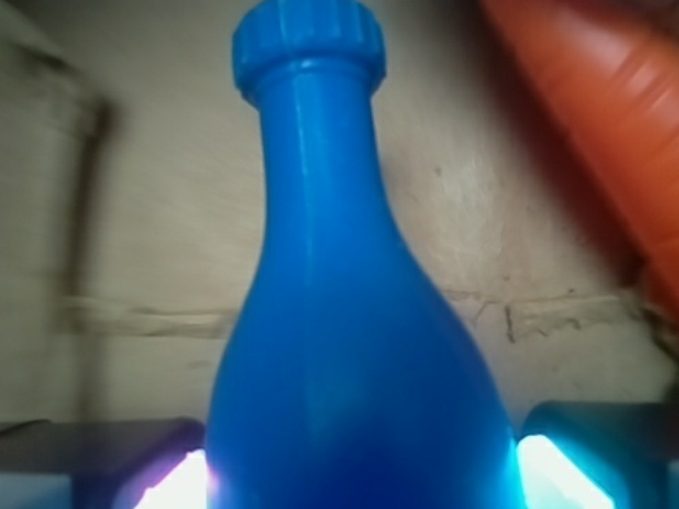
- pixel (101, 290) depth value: 79 mm.
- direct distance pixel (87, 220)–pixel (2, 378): 31 mm.
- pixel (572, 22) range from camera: 58 mm.
